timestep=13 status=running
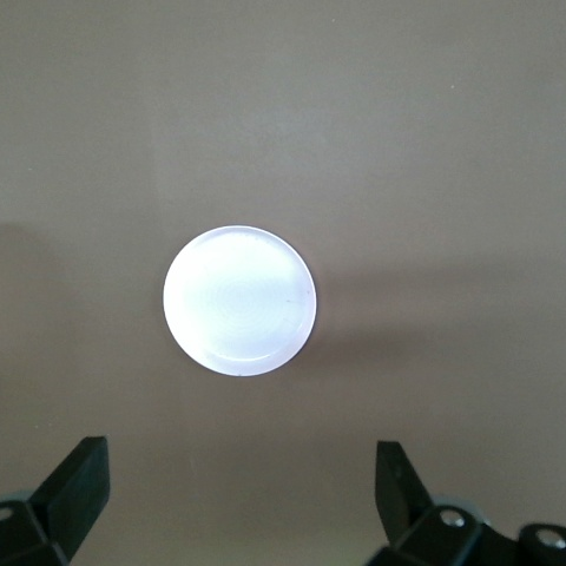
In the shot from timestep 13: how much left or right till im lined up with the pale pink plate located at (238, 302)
left 1.2 inches
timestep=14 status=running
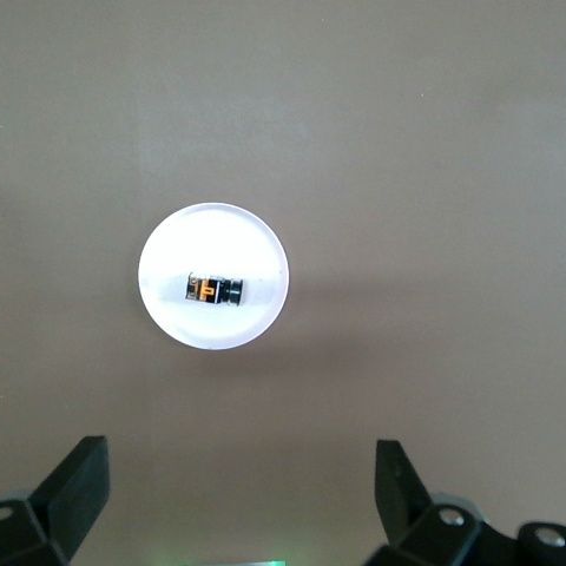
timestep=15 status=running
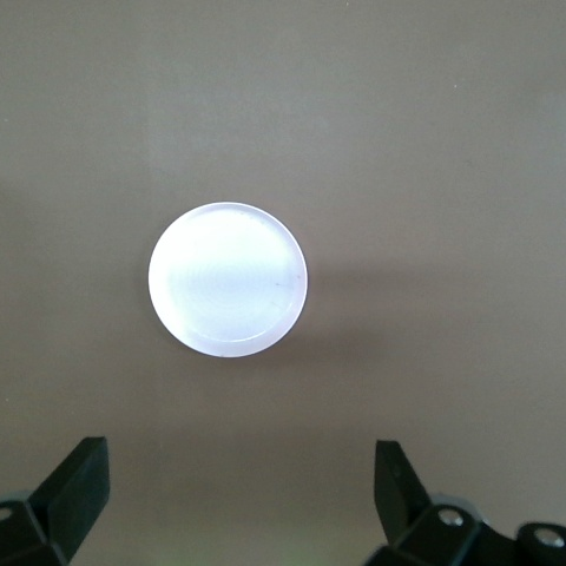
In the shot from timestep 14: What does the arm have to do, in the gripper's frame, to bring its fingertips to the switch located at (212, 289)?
left 2.4 inches, up 0.4 inches and forward 15.4 inches
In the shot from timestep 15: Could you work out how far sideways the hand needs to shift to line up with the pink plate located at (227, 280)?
left 1.7 inches
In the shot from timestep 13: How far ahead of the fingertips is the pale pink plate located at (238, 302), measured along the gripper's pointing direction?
15.7 inches
